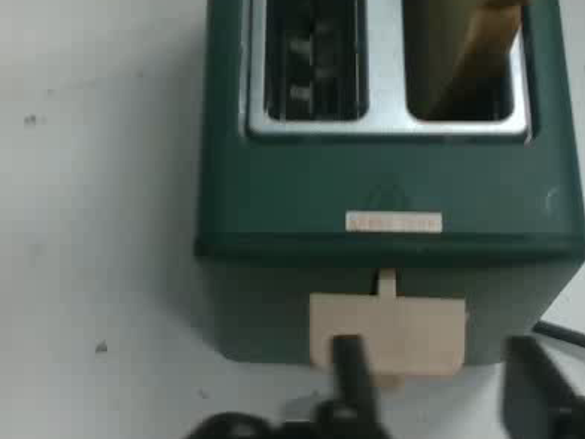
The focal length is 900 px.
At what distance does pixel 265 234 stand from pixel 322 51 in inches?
4.60

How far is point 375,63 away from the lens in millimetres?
309

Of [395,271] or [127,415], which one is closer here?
[395,271]

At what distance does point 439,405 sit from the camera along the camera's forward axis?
42.5 cm

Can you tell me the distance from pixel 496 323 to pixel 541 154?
0.277 feet

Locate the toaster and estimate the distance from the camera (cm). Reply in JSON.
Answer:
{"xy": [390, 161], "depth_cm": 29.6}

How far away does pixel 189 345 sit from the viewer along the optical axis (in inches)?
17.20

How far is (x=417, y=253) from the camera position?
11.29 inches

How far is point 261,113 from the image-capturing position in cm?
30.2

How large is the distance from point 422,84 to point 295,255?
8.9cm

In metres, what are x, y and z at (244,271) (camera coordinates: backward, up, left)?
(-0.299, -0.017, 0.016)

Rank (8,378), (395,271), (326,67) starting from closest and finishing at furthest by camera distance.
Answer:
(395,271) → (326,67) → (8,378)

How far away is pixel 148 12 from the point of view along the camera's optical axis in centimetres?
51.1

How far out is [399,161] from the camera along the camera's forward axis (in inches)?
11.65

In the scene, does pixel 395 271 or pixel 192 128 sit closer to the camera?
pixel 395 271

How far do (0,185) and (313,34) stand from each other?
0.638 feet

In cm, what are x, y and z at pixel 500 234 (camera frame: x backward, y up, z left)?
(-28.7, -0.5, -6.6)

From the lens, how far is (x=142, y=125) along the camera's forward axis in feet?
1.586
